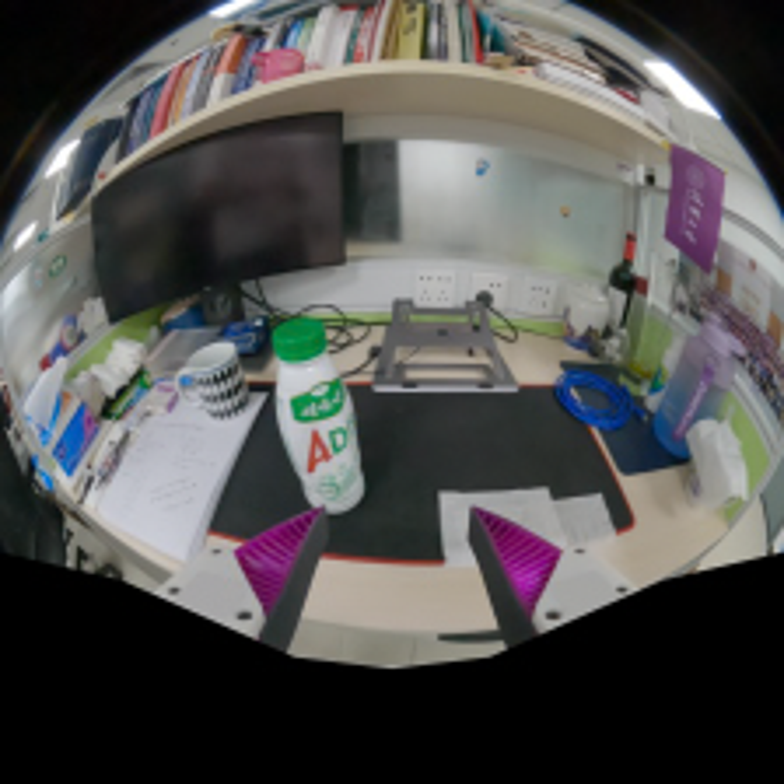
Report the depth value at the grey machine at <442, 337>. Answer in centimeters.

53.5 cm, roughly.

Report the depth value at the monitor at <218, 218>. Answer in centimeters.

42.2 cm, roughly.

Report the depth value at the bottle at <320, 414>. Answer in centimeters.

22.7 cm, roughly.

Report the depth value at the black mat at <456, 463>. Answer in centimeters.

36.1 cm, roughly.

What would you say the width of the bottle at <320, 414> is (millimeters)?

Around 60 mm, I'd say.

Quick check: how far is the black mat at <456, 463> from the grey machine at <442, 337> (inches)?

Looks like 9.9 in.

